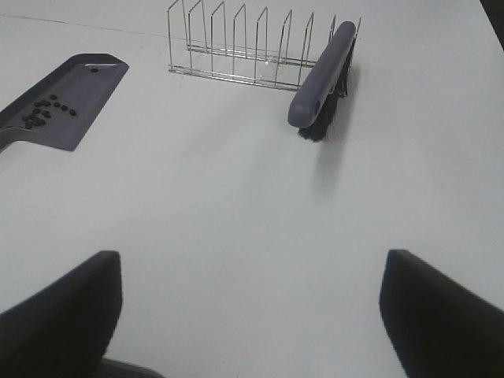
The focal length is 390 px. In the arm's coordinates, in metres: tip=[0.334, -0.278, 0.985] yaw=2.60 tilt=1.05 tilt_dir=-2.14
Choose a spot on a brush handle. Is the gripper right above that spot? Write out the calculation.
Brush handle: pixel (309, 100)
Spot straight below the gripper: below the image
Offset right in the image ≈ 0.074 m
Offset up in the image ≈ 0.269 m
Image right, in the arm's axes = (cos(yaw), sin(yaw)) = (cos(2.60), sin(2.60)) = (-0.857, 0.516)
Image up, in the arm's axes = (-sin(yaw), cos(yaw)) = (-0.516, -0.857)
Move = offset right * image right + offset up * image up = 0.074 * (-0.857, 0.516) + 0.269 * (-0.516, -0.857) = (-0.202, -0.192) m
Goal = tip + move = (0.334, -0.278) + (-0.202, -0.192) = (0.132, -0.470) m
Distance to move = sqrt((-0.202)^2 + (-0.192)^2) = 0.279 m
Lined up (within 0.02 m)? 0.279 >= 0.02, so no
